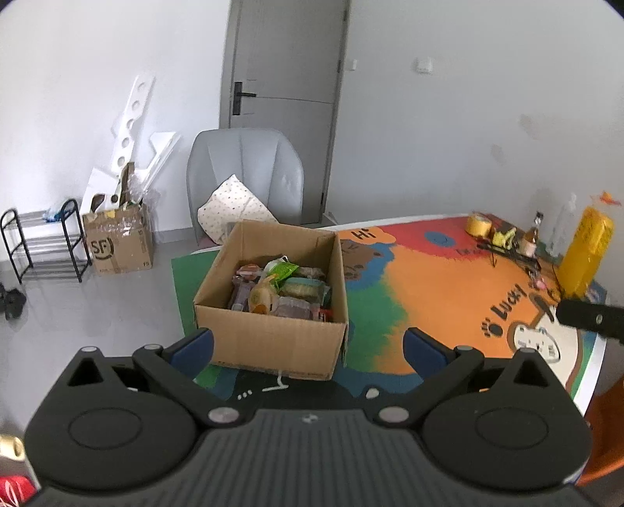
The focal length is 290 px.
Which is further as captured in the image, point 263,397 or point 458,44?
point 458,44

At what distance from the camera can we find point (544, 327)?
1.412 feet

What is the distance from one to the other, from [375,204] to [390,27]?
1179 mm

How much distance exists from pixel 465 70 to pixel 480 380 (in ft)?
4.805

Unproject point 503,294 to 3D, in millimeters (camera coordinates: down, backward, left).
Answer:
(71, -518, -411)

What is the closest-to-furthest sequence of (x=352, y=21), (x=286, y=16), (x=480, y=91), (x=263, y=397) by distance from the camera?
(x=263, y=397)
(x=480, y=91)
(x=286, y=16)
(x=352, y=21)

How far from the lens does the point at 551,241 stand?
29.49 inches

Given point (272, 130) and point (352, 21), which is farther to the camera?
point (352, 21)

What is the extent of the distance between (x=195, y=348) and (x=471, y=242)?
80.1 centimetres

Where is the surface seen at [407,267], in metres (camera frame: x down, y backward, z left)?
(0.013, -0.572, -0.200)

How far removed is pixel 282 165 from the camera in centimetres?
112.5

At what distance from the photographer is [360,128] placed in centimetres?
178.9

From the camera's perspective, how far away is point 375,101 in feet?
5.246

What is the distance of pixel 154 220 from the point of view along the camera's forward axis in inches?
69.66

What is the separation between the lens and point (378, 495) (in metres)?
0.036

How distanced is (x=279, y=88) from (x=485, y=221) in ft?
5.261

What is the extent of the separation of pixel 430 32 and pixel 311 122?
1094 mm

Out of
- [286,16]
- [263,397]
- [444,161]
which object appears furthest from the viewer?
[286,16]

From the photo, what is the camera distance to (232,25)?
4.387 feet

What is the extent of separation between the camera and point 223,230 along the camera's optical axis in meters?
1.009

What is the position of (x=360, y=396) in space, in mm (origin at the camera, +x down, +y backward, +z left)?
(157, -311, -60)

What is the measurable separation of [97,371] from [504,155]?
4.413 feet

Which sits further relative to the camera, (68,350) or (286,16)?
(286,16)
